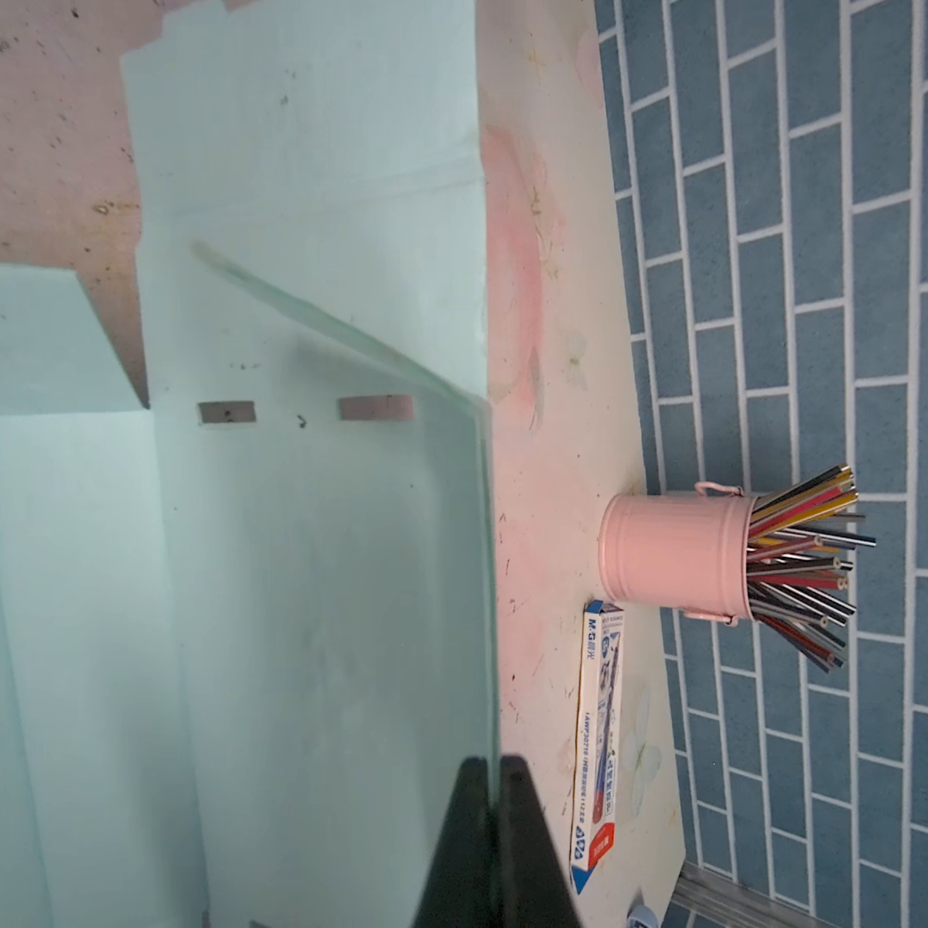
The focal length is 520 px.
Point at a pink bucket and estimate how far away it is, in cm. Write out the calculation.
Location: (672, 543)
Edge pixels: (600, 550), (746, 554)
Size in pixels = √((746 - 600)² + (554 - 550)²) = 146 px
Physical size ≈ 11.2 cm
Distance from the camera = focal length · physical size / size in pixels = 520 · 11.2 / 146 = 39.9 cm
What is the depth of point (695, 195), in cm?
46.8
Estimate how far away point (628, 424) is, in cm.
50.1
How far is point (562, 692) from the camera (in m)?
0.402
